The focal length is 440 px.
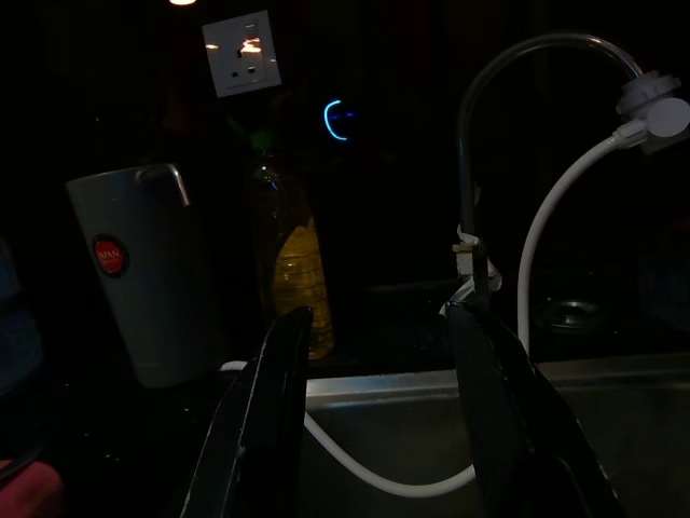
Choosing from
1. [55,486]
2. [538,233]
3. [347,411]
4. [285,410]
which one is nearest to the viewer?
[285,410]

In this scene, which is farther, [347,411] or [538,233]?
[347,411]

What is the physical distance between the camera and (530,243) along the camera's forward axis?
1.312ft

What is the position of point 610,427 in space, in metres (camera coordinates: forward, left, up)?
(0.426, -0.262, -0.172)

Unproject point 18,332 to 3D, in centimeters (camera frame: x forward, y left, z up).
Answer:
(54.4, 41.1, -10.0)

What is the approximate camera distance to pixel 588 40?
1.188ft

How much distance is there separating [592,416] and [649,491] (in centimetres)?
9.4

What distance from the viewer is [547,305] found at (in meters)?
0.505

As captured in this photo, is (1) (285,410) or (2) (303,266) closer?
(1) (285,410)

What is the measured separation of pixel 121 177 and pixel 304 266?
209mm

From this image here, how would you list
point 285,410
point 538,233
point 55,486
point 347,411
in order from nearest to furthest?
1. point 285,410
2. point 55,486
3. point 538,233
4. point 347,411

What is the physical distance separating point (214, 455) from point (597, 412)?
1.537 feet

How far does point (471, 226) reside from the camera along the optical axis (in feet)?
1.525

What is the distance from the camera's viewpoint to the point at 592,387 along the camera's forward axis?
42.6cm

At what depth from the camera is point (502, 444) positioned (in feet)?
0.233

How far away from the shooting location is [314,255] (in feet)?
1.618

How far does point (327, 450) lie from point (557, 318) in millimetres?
289

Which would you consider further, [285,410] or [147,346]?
[147,346]

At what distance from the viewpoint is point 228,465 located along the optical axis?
2.45 inches

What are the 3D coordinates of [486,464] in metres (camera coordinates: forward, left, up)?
(0.077, -0.025, -0.037)

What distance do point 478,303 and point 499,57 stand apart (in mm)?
236

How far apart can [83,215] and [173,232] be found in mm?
94

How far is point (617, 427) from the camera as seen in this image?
0.425 metres
